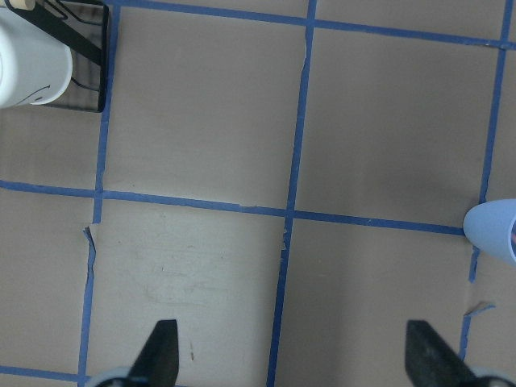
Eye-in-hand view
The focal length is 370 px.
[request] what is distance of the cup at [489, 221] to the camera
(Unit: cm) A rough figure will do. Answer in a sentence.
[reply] The distance between the camera and the cup at [489, 221] comes out to 41 centimetres.
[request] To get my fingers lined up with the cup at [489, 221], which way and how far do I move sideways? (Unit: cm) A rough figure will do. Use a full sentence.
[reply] Seen from the wrist camera, the cup at [489, 221] is offset from the fingertips by 24 centimetres right.
